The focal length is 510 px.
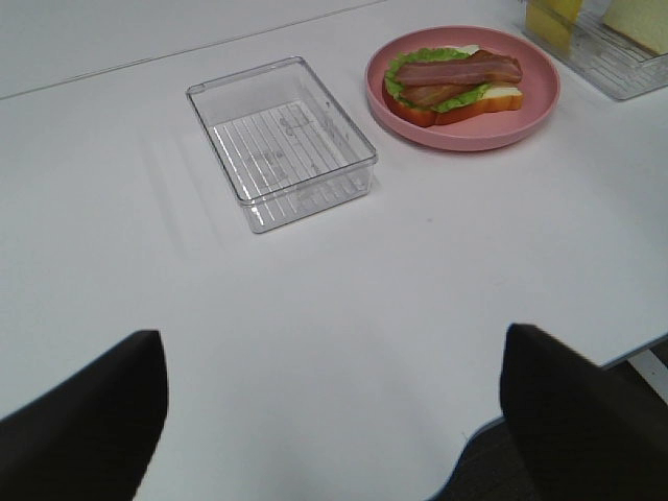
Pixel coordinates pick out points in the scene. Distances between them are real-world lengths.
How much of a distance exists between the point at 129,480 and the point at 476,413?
0.302 m

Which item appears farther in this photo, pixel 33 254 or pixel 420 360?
pixel 33 254

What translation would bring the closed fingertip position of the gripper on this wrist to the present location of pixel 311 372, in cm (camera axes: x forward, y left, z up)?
(26.1, 1.5, -7.5)

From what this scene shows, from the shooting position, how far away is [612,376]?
0.094 m

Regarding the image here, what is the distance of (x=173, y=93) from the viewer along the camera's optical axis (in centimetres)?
62.0

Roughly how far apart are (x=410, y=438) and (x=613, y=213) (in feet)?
0.929

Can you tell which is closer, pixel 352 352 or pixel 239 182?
pixel 352 352

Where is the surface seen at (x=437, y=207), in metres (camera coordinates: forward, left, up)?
(0.485, -0.100, 0.019)

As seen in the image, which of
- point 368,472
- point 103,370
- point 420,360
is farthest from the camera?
point 420,360

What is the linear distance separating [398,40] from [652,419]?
1.975 ft

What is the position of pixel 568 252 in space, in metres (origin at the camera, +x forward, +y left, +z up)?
(0.445, -0.203, -0.021)

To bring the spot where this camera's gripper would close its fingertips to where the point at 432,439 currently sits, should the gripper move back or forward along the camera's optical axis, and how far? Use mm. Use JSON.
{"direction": "forward", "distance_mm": 227}

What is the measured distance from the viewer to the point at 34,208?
0.504 meters

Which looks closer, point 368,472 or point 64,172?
point 368,472

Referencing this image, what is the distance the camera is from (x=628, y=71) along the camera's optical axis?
55.7 cm

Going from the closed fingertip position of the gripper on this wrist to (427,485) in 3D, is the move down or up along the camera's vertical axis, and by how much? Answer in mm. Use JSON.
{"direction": "down", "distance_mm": 132}

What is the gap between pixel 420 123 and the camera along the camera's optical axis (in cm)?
54.9

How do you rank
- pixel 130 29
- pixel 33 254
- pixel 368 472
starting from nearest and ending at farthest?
pixel 368 472, pixel 33 254, pixel 130 29

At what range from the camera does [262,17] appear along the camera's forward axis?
733mm

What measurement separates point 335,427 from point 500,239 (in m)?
0.219

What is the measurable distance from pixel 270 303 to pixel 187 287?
0.243 feet

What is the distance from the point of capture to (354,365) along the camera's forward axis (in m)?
0.384

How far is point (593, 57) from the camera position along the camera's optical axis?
58.6cm

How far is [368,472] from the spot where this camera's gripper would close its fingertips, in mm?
250

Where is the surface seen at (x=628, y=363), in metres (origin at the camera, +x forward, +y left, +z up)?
(0.406, -0.232, -0.106)

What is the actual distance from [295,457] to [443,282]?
18.0 cm

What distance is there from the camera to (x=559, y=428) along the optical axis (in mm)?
95
